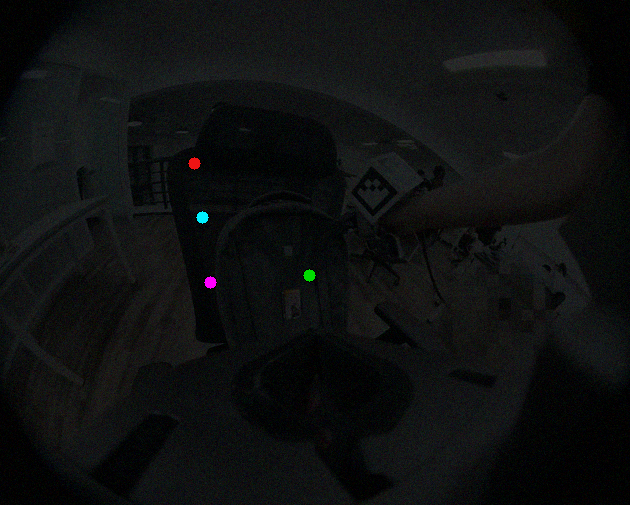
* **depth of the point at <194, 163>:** 27.0 cm.
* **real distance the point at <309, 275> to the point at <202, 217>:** 30.5 cm.
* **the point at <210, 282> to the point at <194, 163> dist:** 30.8 cm.
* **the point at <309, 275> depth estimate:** 34.9 cm.
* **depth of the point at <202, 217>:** 31.3 cm.
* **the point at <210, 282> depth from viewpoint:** 35.4 cm.
